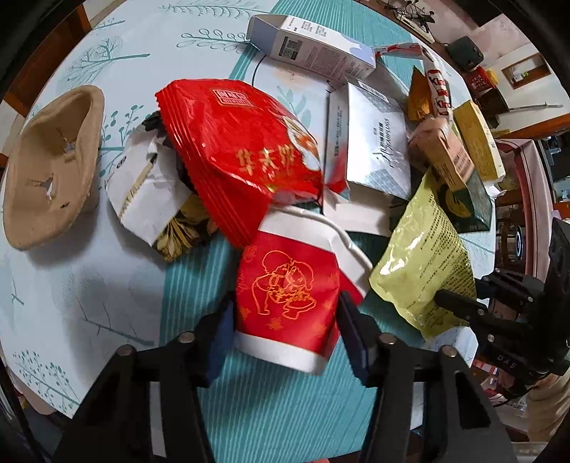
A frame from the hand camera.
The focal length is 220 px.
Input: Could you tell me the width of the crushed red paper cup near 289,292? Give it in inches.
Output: about 2 in
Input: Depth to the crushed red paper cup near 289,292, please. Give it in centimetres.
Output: about 10 cm
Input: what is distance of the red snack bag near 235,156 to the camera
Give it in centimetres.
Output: about 8 cm
